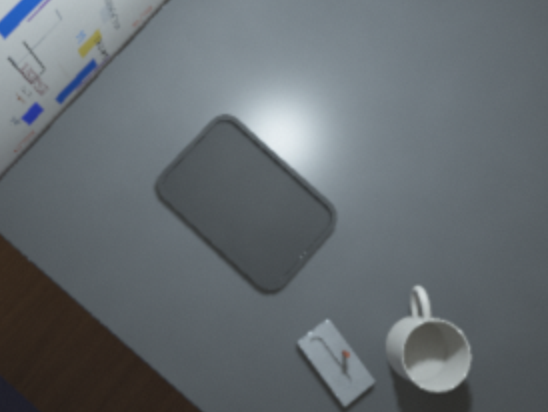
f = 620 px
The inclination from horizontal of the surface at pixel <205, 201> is 0 deg.
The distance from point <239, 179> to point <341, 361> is 11 in.
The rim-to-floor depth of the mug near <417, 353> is 3 in.
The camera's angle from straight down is 9 deg.
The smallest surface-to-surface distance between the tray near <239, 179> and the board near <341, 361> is 3 in.
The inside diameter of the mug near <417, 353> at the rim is 3 in.
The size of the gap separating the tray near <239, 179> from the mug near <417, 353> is 5 in.
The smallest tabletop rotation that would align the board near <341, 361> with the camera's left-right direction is 53 deg.
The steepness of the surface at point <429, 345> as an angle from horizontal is 0 deg.
